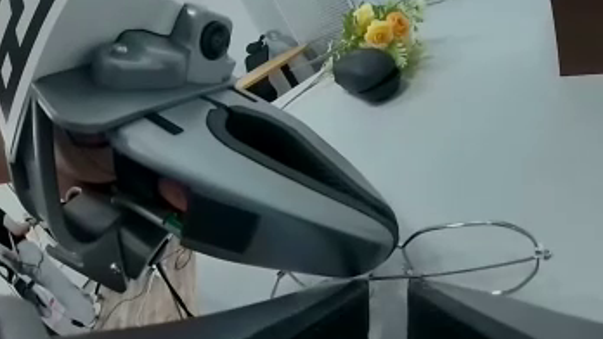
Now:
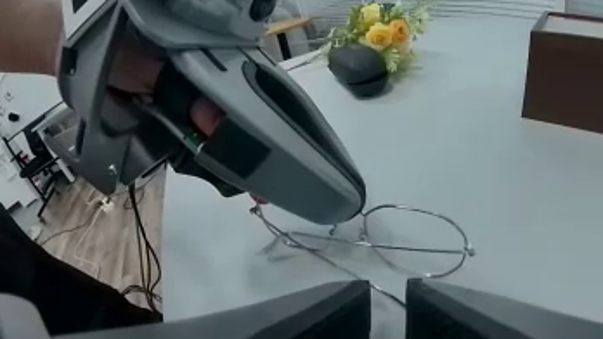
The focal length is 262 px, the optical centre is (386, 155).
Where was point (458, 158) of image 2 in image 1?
[502, 142]
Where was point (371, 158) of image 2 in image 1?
[403, 166]
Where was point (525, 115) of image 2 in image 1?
[564, 73]
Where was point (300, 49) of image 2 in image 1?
[304, 73]
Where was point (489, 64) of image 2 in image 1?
[502, 34]
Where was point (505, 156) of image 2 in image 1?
[555, 126]
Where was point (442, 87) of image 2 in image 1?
[460, 70]
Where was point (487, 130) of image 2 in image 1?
[525, 102]
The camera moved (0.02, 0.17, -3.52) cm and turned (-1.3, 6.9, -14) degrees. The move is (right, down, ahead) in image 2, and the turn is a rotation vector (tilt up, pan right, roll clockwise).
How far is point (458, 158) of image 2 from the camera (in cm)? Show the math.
Match in image 1: (502, 142)
Lens distortion: small
With the camera's turn undone = (502, 142) rotated by (1.3, -6.9, 14) degrees = (467, 160)
Shift in x = 467 - 458 = 9 px, too small to triangulate
Estimated depth ≈ 23.8 cm
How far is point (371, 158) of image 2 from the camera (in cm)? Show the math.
Match in image 1: (403, 166)
Lens distortion: small
With the camera's turn undone = (403, 166) rotated by (1.3, -6.9, 14) degrees = (369, 160)
Shift in x = 369 - 371 = -2 px, too small to triangulate
Estimated depth ≈ 25.8 cm
